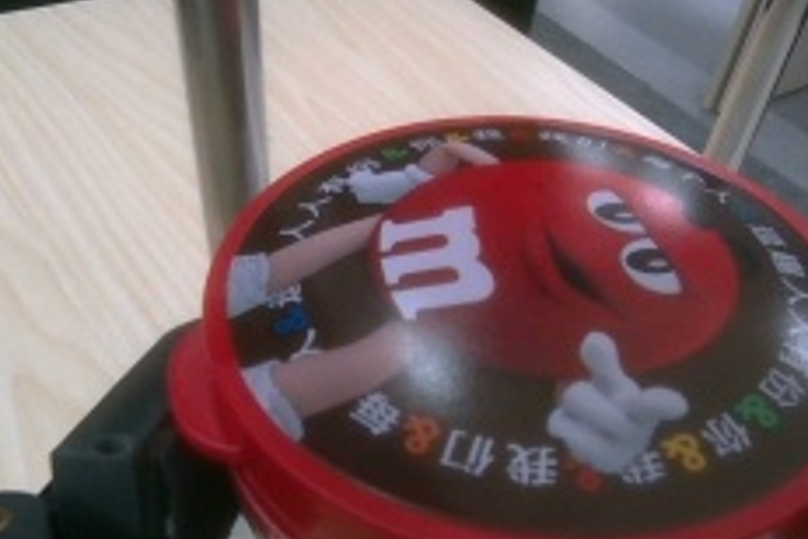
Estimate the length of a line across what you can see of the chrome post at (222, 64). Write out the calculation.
Physical size ≈ 1.0 cm
Edges: (188, 66), (262, 62)
Size in pixels = √((262 − 188)² + (66 − 62)²) = 74 px
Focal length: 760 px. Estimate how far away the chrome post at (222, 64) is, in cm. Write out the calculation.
Depth = focal length × physical size / size in pixels = 760 × 1.0 / 74 = 10.3 cm
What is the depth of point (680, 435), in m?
0.066
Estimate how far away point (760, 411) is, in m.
0.068
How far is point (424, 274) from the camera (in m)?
0.078
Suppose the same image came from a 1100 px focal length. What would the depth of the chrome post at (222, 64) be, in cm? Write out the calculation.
Depth = focal length × physical size / size in pixels = 1100 × 1.0 / 74 = 14.9 cm
